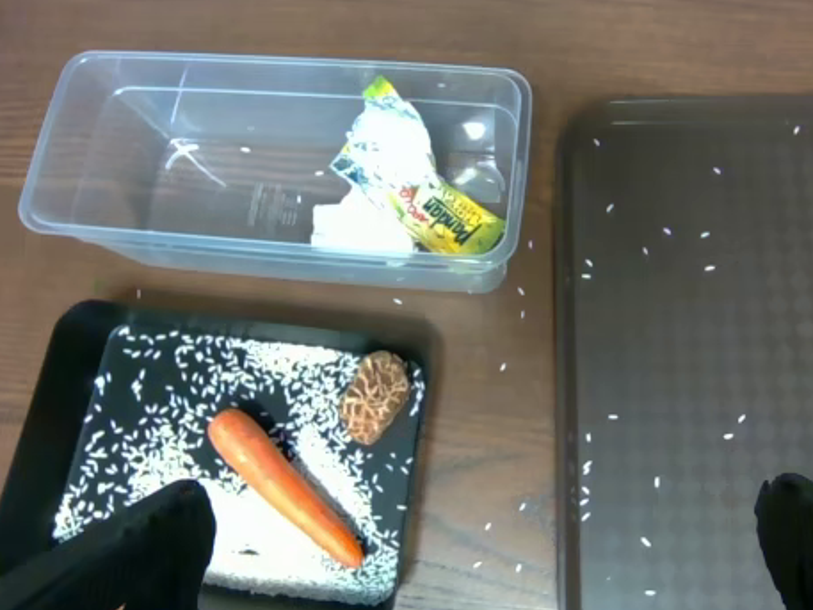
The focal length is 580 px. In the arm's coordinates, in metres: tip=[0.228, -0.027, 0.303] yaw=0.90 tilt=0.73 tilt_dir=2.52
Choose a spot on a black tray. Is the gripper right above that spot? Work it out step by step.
Black tray: at (61, 401)
Going straight down, the gripper lands at: (504, 474)
Gap right in the picture: about -0.315 m
Gap up in the picture: about 0.046 m
Picture right, in the arm's axes = (cos(yaw), sin(yaw)) = (cos(0.90), sin(0.90)) = (0.622, 0.783)
Picture up, in the arm's axes = (-sin(yaw), cos(yaw)) = (-0.783, 0.622)
Move = gap right * picture right + gap up * picture up = -0.315 * (0.622, 0.783) + 0.046 * (-0.783, 0.622) = (-0.232, -0.218) m
Target = tip + move = (0.228, -0.027) + (-0.232, -0.218) = (-0.004, -0.245) m
Distance to move = sqrt((-0.232)^2 + (-0.218)^2) = 0.318 m
Lined up (within 0.02 m)? 0.318 >= 0.02, so no
